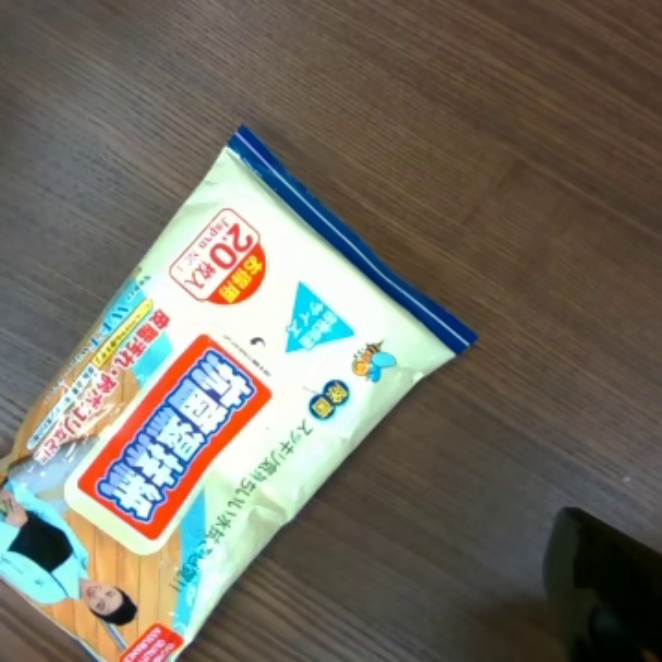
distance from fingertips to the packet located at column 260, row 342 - 166 mm
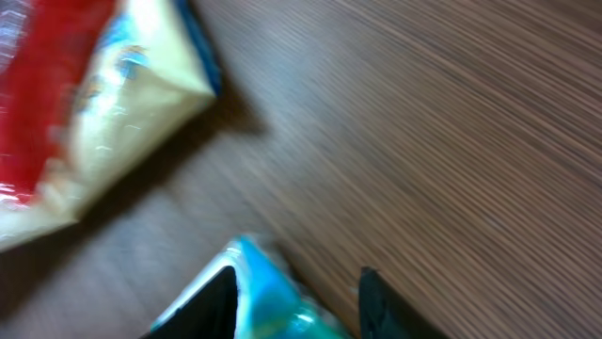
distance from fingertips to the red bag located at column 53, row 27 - 156 mm
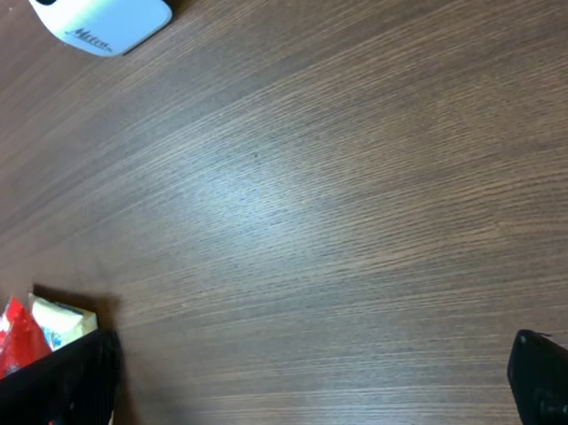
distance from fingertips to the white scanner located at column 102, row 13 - 310 mm
